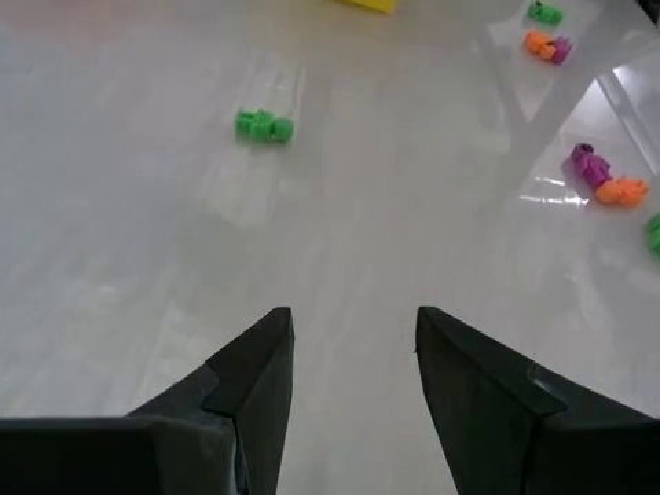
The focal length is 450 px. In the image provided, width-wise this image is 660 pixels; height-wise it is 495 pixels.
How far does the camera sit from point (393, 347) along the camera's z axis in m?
0.191

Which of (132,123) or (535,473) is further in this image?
(132,123)

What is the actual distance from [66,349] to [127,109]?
0.509 ft

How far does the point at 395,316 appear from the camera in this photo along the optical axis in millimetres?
202

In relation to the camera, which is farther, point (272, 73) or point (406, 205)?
point (272, 73)

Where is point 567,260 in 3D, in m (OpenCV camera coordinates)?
(0.131, 0.007, 0.249)

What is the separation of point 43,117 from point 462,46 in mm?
335

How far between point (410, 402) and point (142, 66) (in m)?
0.263

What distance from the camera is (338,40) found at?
0.363 metres

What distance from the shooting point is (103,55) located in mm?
287

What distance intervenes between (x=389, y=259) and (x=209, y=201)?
95 mm

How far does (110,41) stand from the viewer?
0.300m

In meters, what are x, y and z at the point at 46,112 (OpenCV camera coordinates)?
(-0.158, -0.076, 0.242)

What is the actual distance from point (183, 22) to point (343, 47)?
0.125 m

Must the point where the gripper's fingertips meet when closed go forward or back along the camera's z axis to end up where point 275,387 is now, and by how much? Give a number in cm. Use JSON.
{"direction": "back", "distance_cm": 2.8}

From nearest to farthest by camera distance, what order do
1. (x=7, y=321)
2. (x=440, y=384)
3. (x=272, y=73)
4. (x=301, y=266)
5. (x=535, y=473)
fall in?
1. (x=535, y=473)
2. (x=440, y=384)
3. (x=7, y=321)
4. (x=301, y=266)
5. (x=272, y=73)

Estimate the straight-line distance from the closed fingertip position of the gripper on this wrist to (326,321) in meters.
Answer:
0.084

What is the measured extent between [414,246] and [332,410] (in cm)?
10.0

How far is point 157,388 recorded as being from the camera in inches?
6.24

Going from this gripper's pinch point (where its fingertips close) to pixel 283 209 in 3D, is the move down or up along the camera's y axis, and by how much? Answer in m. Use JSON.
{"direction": "up", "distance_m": 0.040}

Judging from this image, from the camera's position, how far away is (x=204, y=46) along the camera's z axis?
1.049ft

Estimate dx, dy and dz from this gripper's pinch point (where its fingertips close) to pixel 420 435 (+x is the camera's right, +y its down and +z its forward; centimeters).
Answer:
(2.8, 5.0, 5.8)

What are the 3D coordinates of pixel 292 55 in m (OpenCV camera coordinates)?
(-0.029, -0.144, 0.335)

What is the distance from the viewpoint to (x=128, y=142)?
0.785 ft

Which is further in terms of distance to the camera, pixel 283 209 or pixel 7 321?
pixel 283 209

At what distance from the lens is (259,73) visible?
12.20 inches

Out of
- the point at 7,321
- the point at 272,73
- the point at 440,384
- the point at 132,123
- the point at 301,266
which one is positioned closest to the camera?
the point at 440,384
